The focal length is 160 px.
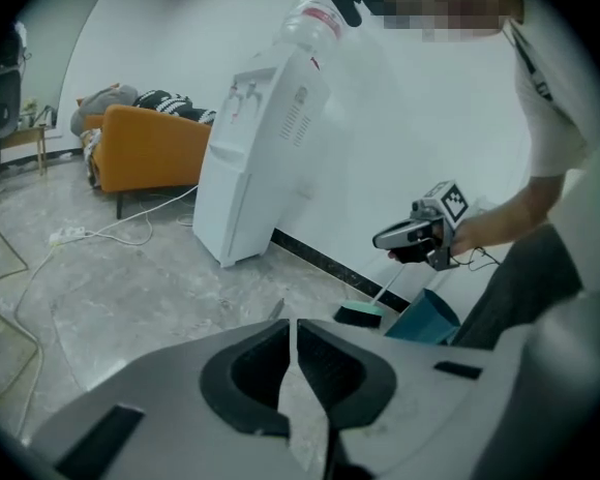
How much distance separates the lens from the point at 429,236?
0.791ft

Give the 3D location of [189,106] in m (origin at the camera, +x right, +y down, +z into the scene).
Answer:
(-0.727, -0.905, 0.705)

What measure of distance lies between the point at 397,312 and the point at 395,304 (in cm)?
6.6

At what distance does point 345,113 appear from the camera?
2.080ft

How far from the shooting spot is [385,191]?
2.309ft

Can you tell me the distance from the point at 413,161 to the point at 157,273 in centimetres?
117.5

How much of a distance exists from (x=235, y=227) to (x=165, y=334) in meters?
0.408

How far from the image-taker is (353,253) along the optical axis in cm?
84.9

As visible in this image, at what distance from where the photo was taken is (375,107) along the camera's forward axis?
0.582 metres

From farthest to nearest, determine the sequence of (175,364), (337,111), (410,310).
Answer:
(337,111), (410,310), (175,364)

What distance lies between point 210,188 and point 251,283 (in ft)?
1.382

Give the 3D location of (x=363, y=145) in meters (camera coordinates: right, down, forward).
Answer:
(0.313, -0.458, 0.664)

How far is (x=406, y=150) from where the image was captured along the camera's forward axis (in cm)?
61.0

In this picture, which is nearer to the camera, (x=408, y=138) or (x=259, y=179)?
(x=259, y=179)

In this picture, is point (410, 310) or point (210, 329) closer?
point (210, 329)

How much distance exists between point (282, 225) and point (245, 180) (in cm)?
47.6

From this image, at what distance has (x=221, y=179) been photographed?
0.493 metres

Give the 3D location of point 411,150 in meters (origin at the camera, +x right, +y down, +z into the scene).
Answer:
(0.537, -0.425, 0.602)

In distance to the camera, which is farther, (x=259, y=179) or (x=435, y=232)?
(x=259, y=179)

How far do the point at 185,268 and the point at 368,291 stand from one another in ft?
3.138

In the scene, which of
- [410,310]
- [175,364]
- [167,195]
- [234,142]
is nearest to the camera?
[175,364]

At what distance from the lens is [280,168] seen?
56.0 centimetres

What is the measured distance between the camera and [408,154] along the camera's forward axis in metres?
0.614
